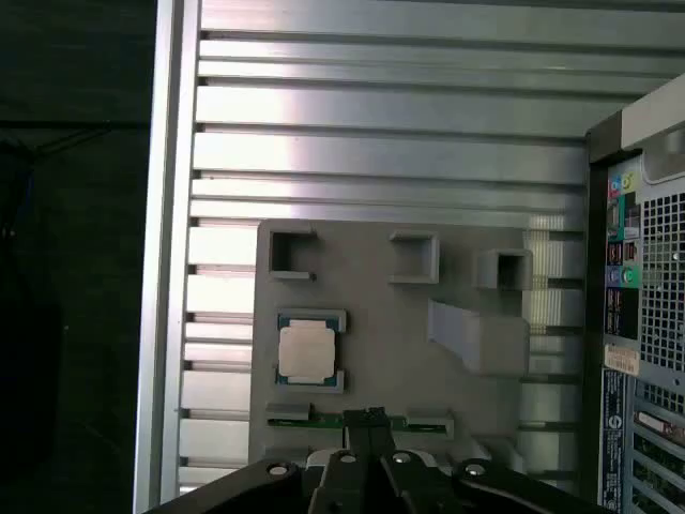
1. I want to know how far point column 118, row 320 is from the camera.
The depth is 120.1 cm.
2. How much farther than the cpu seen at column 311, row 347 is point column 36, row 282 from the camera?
By about 87.8 cm.
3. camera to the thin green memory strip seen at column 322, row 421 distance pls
It's about 33.2 cm away.
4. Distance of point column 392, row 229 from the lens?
It's about 34.9 cm away.
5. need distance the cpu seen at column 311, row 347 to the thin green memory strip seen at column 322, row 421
Just about 5.9 cm.
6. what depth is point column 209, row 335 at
It's 35.3 cm away.
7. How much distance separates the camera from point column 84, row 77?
122.2 cm from the camera.
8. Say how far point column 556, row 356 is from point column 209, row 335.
My estimate is 28.9 cm.
